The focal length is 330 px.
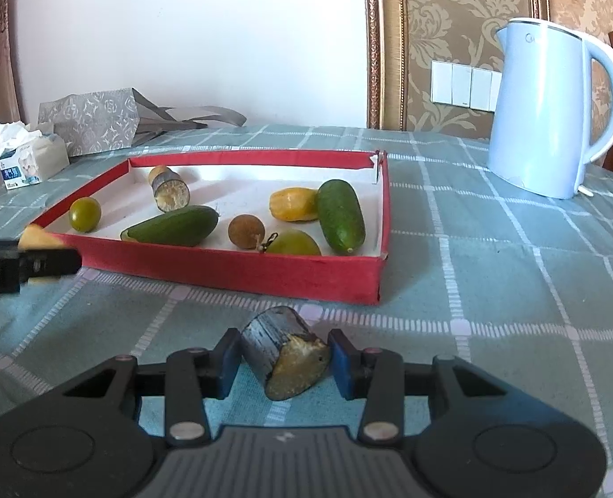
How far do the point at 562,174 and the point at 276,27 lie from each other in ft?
2.181

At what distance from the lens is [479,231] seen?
0.891 ft

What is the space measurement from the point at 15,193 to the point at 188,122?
401 millimetres

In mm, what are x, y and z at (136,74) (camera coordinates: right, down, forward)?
(-470, -500, 752)

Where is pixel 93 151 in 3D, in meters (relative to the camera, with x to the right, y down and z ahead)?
(-0.407, -0.192, 0.524)

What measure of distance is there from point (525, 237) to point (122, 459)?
0.328 m

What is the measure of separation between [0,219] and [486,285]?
23.55 inches

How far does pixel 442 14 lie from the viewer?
0.500 metres

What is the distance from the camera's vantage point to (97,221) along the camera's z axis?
0.925 ft

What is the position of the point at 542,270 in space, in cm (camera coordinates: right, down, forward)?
(19.3, 1.6, 21.9)

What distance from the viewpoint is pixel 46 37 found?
690 millimetres

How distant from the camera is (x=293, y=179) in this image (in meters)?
0.352

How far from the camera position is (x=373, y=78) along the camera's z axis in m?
0.594

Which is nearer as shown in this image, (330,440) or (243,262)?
(330,440)

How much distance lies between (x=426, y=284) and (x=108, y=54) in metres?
1.029

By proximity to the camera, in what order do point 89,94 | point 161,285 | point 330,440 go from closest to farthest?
1. point 330,440
2. point 161,285
3. point 89,94

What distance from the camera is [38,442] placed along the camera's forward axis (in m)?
0.037

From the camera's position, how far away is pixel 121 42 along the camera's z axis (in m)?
0.703

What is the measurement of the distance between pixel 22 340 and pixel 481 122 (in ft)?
2.618

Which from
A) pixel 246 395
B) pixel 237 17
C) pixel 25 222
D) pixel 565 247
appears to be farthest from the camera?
pixel 237 17

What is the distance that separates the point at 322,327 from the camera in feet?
0.600

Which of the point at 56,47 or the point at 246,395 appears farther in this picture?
the point at 56,47

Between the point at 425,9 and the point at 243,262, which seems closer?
the point at 243,262
